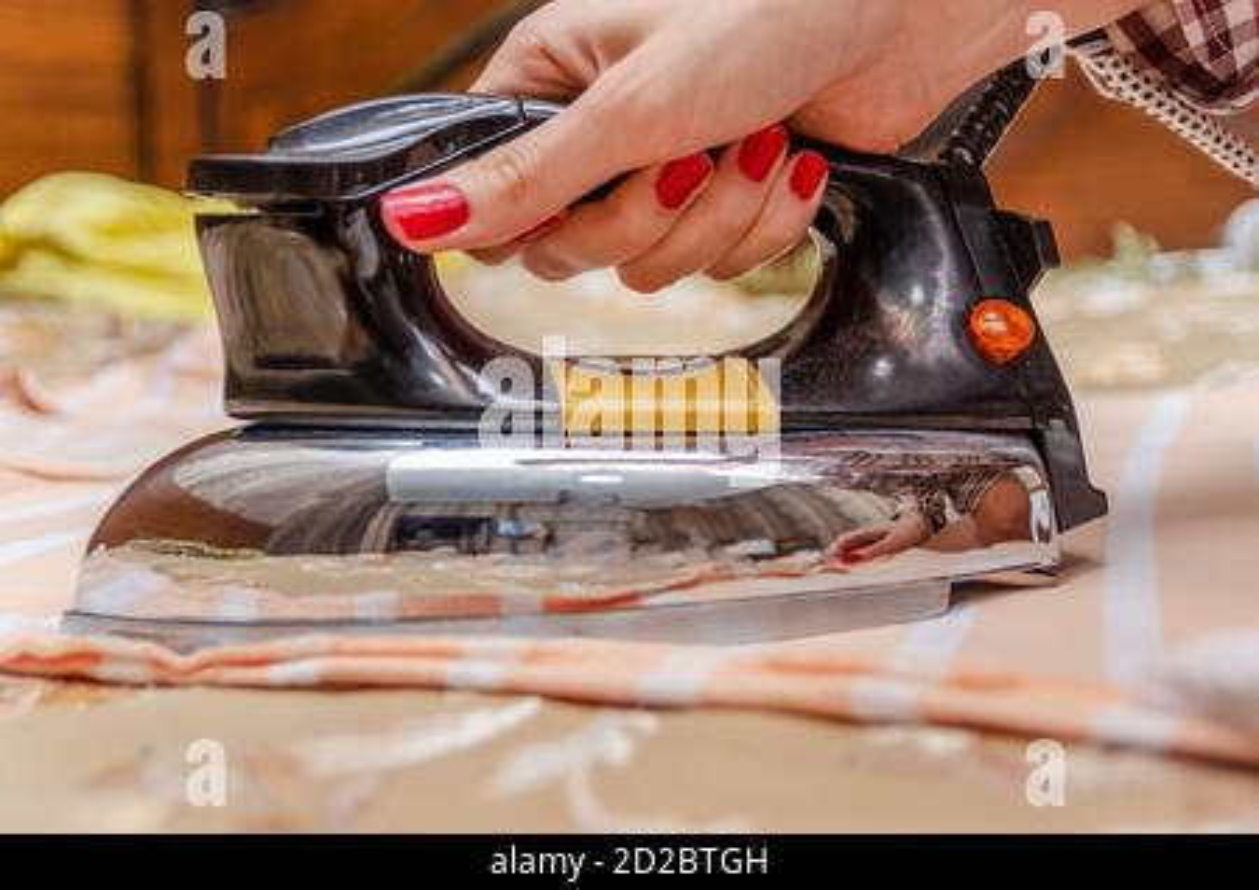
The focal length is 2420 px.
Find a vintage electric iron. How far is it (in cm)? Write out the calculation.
Position in the image: (560, 496)
Edges: (116, 505), (1064, 396)
Span in pixels = sqrt((1064 - 116)^2 + (505 - 396)^2) = 954 px
Real span: about 21.6 cm
Depth = focal length * real span / span in pixels = 2420 * 21.6 / 954 = 54.8 cm
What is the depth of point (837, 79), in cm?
60.1
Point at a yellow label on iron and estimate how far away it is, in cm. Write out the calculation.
Position in the image: (667, 396)
Edges: (560, 396), (776, 398)
Span in pixels = sqrt((776 - 560)^2 + (398 - 396)^2) = 216 px
Real span: about 5.1 cm
Depth = focal length * real span / span in pixels = 2420 * 5.1 / 216 = 57.1 cm
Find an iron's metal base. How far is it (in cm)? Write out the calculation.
Position in the image: (574, 625)
Edges: (62, 625), (944, 608)
Span in pixels = sqrt((944 - 62)^2 + (625 - 608)^2) = 882 px
Real span: about 18.8 cm
Depth = focal length * real span / span in pixels = 2420 * 18.8 / 882 = 51.6 cm
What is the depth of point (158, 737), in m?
0.459
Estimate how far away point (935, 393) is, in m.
0.577
